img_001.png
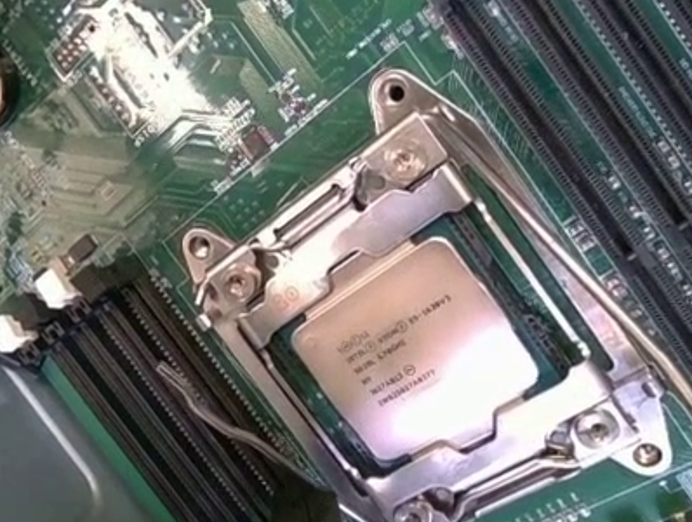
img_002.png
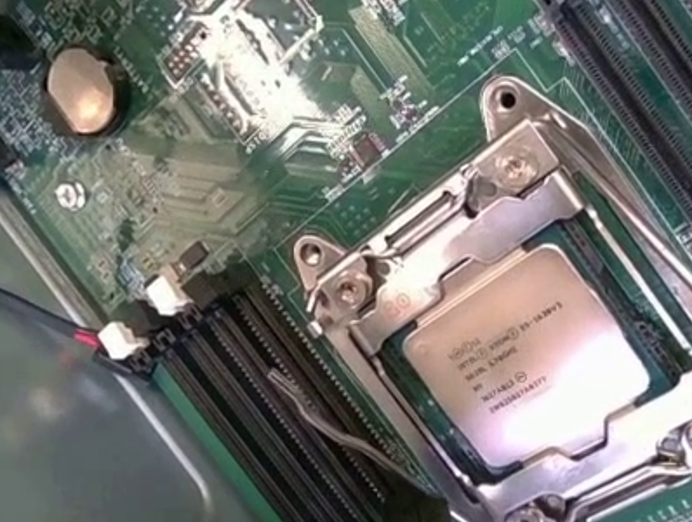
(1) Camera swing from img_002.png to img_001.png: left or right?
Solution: right
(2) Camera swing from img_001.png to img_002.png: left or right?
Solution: left
